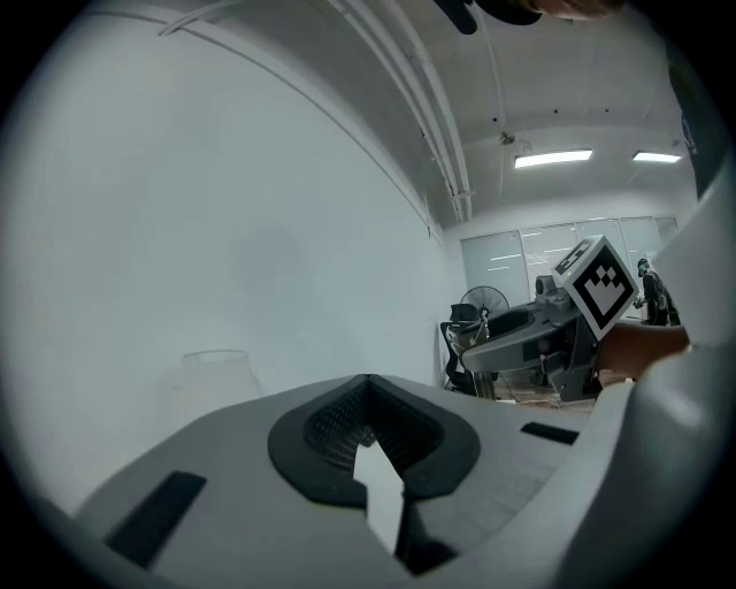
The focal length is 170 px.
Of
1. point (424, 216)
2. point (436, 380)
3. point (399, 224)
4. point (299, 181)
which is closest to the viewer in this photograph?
point (299, 181)

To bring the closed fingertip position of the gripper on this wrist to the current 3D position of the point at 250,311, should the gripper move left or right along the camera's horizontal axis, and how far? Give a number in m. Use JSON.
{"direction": "left", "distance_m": 0.282}

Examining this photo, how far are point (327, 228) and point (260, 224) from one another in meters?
0.256

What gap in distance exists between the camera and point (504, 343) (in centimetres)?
13.2

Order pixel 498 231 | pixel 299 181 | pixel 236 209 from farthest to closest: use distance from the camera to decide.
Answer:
pixel 498 231
pixel 299 181
pixel 236 209

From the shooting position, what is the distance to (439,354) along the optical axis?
6.059ft

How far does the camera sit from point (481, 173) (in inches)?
96.83

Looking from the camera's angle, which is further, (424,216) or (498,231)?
(498,231)

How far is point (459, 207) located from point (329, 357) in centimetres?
297.0

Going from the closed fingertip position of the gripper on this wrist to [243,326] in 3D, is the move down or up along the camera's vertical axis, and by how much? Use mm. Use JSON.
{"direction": "down", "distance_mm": 28}

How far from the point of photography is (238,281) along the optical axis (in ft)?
1.161

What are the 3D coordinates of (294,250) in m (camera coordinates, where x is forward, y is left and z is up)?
(0.494, 0.210, 0.123)

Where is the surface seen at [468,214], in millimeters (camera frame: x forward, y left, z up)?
(2652, -1826, 1352)

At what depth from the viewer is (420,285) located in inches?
56.74

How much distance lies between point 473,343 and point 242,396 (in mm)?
325

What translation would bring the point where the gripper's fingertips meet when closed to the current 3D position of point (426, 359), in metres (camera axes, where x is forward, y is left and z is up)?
(1.300, -0.524, -0.545)

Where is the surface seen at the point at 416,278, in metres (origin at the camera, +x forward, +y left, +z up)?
(1.383, -0.424, 0.099)

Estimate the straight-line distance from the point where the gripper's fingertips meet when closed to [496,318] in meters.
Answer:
0.194

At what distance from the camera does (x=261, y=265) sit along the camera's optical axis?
1.332 feet

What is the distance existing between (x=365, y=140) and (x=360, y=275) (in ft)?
3.107

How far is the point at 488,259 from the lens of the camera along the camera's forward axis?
2638 millimetres

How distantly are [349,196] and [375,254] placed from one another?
12.43 inches

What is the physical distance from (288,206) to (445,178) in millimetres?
2173

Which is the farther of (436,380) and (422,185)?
(422,185)

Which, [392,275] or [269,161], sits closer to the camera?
[269,161]

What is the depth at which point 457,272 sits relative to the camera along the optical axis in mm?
2899

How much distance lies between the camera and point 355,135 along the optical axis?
0.849 m
